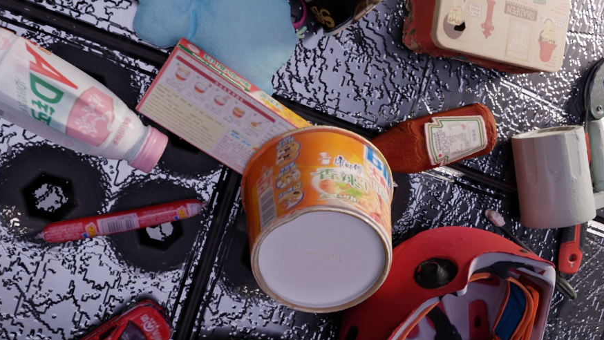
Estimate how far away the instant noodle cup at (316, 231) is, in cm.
58.1
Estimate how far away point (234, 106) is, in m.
0.580
